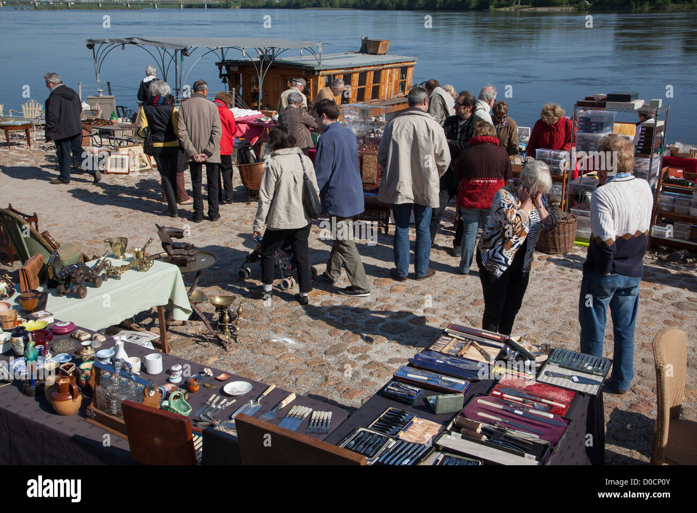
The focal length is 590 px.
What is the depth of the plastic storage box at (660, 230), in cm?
762.5
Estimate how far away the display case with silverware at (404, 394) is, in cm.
325.6
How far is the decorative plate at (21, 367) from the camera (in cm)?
353.3
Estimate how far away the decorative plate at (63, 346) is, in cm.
386.5
